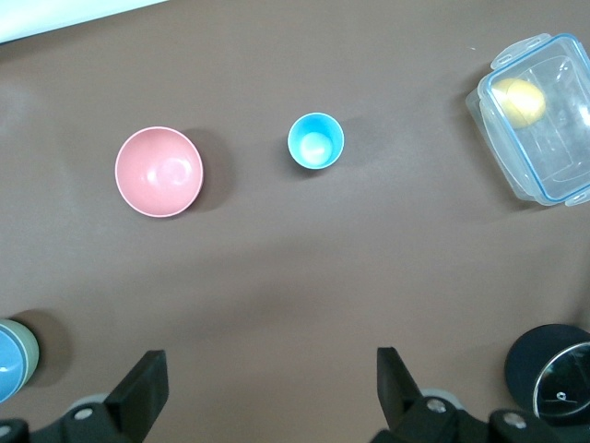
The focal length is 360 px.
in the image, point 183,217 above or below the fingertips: above
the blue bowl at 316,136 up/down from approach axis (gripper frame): up by 15 cm
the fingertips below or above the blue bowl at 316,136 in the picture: below
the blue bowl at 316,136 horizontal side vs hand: right
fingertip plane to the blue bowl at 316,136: 41 cm
